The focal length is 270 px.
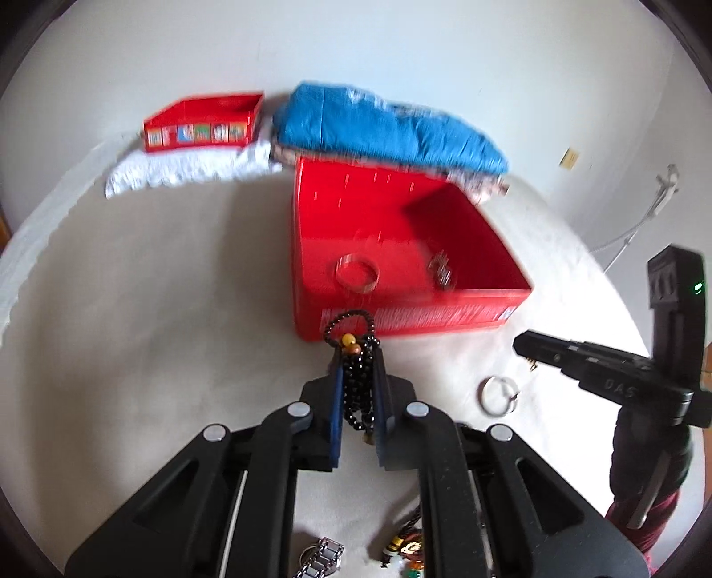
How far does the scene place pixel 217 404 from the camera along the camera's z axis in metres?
0.180

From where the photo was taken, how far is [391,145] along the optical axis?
42.3 centimetres

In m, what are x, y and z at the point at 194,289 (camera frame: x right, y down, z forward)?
(-0.162, -0.003, 0.239)

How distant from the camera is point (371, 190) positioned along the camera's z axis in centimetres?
38.3

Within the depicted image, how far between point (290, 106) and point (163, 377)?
0.452 meters

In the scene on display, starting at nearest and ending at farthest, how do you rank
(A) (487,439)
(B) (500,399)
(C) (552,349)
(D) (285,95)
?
(A) (487,439)
(C) (552,349)
(B) (500,399)
(D) (285,95)

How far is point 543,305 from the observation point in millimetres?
356

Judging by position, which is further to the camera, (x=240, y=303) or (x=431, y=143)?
(x=431, y=143)

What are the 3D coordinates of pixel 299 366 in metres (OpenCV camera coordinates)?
(-0.049, 0.061, 0.220)

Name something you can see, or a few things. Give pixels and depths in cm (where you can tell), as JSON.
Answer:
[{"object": "red lid", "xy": [205, 117]}, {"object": "open red tin", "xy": [401, 320], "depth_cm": 23.7}, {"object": "watch", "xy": [321, 558]}, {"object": "silver ring", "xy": [499, 395]}, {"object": "bangle", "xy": [357, 272]}, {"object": "black bead bracelet", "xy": [356, 378]}]

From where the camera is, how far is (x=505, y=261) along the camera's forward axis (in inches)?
11.87

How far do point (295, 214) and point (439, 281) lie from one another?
0.605ft

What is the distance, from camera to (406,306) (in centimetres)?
22.0

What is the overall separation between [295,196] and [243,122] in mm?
272

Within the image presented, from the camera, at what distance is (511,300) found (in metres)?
0.255

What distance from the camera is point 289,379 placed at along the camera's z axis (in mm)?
210

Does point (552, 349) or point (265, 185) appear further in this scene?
point (265, 185)

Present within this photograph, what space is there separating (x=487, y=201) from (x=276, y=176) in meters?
0.440
